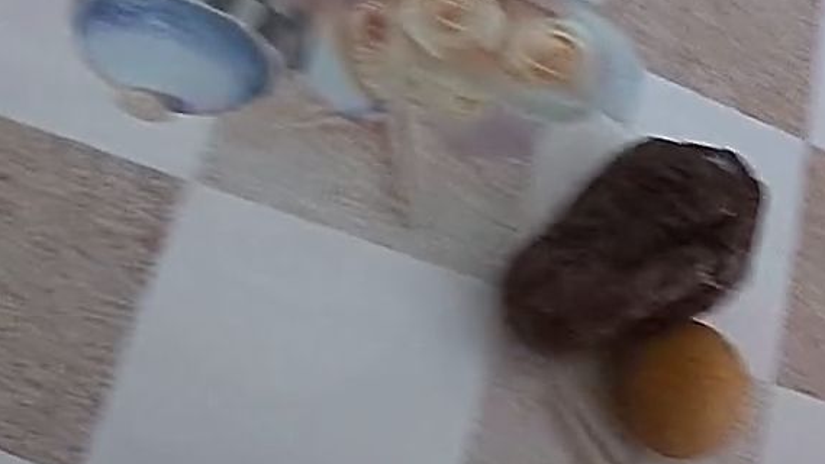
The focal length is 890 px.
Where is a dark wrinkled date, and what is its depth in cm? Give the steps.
Pixel: (654, 237)
Edge pixels: (578, 196), (696, 316)
Apparent size = sqrt((696 - 578)^2 + (316 - 196)^2) = 168 px
Real size: about 3.2 cm
Distance from the camera = focal length * real size / apparent size = 890 * 3.2 / 168 = 17.0 cm
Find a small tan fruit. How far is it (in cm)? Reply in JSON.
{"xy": [679, 387], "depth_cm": 15.5}
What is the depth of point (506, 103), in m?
0.187
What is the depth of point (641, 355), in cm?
16.1
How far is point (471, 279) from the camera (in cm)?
17.6
